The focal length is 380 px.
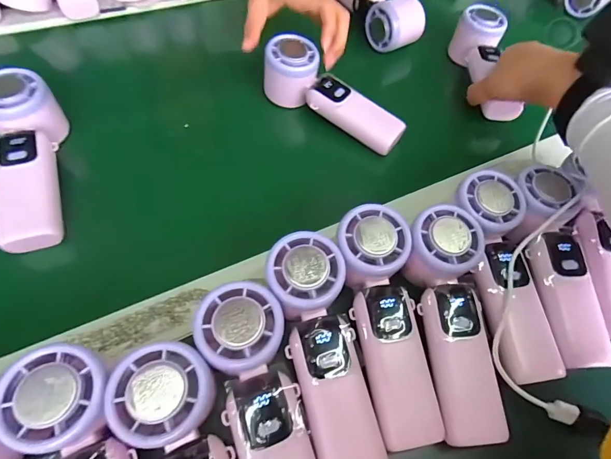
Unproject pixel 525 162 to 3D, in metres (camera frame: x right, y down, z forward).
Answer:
(0.228, -0.069, 0.384)

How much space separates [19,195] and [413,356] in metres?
0.33

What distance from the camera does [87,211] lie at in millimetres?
378

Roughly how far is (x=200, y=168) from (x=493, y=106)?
0.34 metres

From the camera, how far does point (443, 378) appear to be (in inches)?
10.32

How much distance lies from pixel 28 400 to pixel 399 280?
0.26m

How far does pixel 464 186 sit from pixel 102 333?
0.986 feet

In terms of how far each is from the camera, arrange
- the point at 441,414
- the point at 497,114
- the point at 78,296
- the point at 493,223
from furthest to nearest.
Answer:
the point at 497,114, the point at 78,296, the point at 493,223, the point at 441,414

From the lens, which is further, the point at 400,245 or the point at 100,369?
the point at 400,245

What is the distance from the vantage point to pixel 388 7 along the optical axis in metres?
0.46

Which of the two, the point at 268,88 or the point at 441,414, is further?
the point at 268,88

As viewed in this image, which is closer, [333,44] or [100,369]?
[100,369]

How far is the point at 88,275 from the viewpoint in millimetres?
370

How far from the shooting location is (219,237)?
0.48 m

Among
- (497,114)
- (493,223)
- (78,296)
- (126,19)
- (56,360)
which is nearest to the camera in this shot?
(56,360)

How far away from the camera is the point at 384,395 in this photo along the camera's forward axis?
0.26 meters

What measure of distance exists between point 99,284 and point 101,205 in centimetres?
7.8

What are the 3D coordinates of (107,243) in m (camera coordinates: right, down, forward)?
(-0.194, 0.014, 0.387)

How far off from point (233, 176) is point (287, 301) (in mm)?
273

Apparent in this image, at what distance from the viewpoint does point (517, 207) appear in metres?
0.30

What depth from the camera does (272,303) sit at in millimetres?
249

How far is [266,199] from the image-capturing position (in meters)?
0.50

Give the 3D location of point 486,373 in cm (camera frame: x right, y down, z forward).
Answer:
(12.7, 10.0, 26.0)
